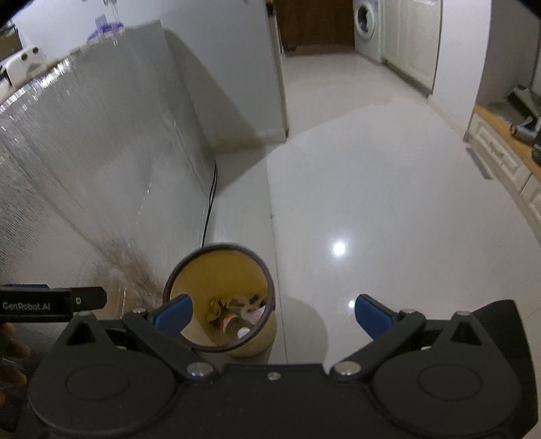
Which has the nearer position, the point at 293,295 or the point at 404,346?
the point at 404,346

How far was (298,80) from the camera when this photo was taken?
1.728m

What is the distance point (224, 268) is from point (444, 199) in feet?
2.987

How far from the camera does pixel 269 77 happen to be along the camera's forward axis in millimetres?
937

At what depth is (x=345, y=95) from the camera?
148.8 centimetres

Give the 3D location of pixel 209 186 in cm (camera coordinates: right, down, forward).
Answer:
(-27.3, -19.8, 100.2)

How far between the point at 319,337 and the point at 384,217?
50.1cm

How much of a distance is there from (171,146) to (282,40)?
2.576m

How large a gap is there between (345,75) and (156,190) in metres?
1.879

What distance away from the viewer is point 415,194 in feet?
3.012

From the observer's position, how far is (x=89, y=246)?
340 mm

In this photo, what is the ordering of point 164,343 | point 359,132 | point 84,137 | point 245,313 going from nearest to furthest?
point 164,343 → point 84,137 → point 245,313 → point 359,132

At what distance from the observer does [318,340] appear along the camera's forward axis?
667mm

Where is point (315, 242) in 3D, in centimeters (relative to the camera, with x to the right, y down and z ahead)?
(13.7, 2.6, 85.6)

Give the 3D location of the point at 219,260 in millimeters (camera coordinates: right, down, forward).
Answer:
(-138, 64, 602)

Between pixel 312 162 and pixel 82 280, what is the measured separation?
100.1 cm

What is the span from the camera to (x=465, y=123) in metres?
1.047

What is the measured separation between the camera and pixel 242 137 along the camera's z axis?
46.05 inches

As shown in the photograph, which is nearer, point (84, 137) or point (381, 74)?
point (84, 137)

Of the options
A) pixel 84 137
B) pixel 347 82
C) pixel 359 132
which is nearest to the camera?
pixel 84 137

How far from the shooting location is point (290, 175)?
3.497 ft

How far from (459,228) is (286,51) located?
269.4 centimetres

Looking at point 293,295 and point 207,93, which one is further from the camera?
point 207,93
